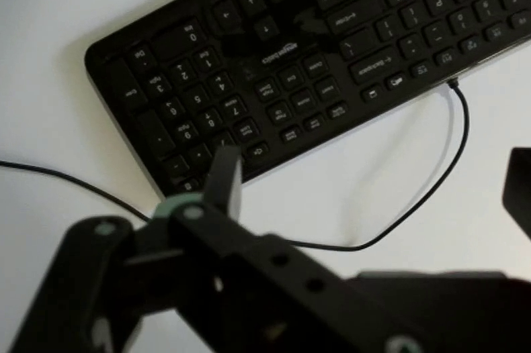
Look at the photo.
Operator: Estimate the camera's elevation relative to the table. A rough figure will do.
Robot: approx. 35 cm
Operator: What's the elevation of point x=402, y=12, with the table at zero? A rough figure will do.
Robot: approx. 2 cm
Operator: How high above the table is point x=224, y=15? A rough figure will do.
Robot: approx. 2 cm
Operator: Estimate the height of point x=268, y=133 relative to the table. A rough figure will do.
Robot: approx. 2 cm
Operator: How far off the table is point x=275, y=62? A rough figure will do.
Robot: approx. 2 cm
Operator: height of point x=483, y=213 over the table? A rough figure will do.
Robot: approx. 0 cm
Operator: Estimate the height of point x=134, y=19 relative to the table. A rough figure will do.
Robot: approx. 0 cm
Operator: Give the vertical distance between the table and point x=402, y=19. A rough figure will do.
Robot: approx. 2 cm
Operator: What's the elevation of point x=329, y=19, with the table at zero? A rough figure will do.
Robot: approx. 2 cm
